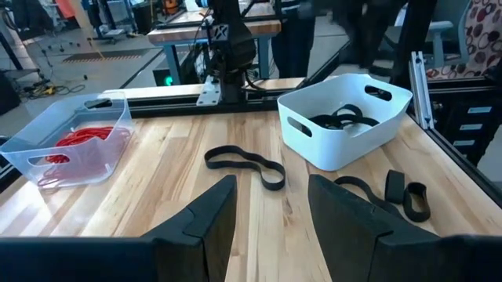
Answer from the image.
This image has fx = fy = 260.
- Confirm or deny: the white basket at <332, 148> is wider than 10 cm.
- Yes.
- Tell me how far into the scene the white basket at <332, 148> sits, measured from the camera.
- Looks like 14.3 in.
